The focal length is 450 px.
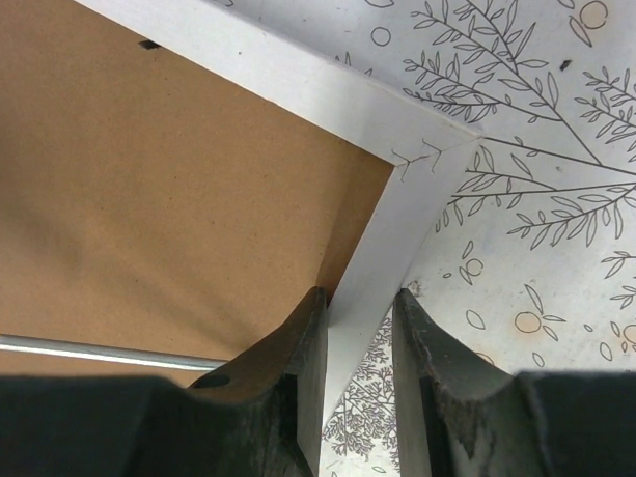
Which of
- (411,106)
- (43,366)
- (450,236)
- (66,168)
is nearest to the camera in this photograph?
(411,106)

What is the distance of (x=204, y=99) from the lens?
0.489 feet

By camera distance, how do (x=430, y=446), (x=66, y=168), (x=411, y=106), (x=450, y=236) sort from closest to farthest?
(x=430, y=446), (x=411, y=106), (x=450, y=236), (x=66, y=168)

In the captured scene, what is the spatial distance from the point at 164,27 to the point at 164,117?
0.028 meters

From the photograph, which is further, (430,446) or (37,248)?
(37,248)

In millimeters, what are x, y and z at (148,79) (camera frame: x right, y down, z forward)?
(-55, -53, 155)

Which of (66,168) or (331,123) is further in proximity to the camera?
(66,168)

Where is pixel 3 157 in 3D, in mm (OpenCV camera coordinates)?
(-122, -32, 188)

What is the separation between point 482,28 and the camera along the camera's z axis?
131 mm

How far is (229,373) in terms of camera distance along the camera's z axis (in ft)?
0.262

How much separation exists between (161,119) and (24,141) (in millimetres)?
64

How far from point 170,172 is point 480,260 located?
0.111m

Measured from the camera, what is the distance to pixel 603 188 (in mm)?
129

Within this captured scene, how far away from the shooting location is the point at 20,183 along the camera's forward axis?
18.8 centimetres

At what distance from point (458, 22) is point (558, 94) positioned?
38mm

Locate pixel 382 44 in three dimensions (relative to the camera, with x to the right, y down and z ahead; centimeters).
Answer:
(2.1, -6.3, 14.4)

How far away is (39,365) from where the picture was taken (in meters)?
0.212

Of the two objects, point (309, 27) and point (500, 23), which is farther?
point (309, 27)

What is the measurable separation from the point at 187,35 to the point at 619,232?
0.147 meters

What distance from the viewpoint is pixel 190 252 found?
0.550 ft

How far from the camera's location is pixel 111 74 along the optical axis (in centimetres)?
15.9

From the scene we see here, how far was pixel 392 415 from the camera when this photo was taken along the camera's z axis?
0.582ft

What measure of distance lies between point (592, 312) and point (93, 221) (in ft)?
0.599
